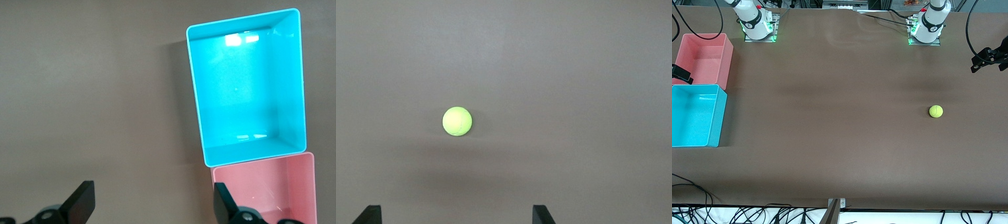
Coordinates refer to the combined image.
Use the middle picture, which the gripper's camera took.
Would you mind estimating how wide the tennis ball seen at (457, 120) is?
2.6 inches
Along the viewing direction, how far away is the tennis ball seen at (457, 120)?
22.1 inches
